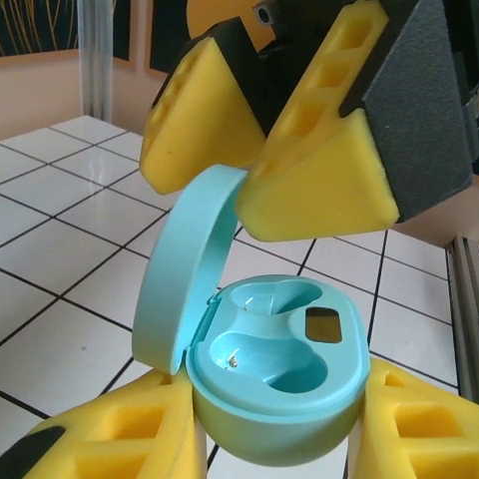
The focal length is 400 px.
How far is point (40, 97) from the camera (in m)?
0.66
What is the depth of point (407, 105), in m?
0.09
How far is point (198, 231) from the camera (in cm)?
7.8
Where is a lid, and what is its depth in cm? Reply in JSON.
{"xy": [188, 258], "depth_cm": 7.5}
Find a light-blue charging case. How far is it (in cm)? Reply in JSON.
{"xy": [272, 346], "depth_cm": 8.8}
